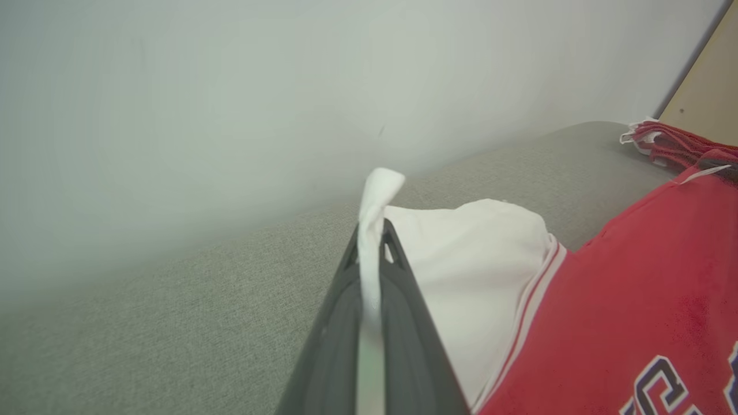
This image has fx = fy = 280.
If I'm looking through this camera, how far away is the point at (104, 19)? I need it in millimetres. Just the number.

225

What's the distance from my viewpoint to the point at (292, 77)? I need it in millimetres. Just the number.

328

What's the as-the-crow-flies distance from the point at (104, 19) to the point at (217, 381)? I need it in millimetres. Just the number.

312

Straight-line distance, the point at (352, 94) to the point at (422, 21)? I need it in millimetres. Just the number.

133

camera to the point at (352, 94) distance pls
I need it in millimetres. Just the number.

377

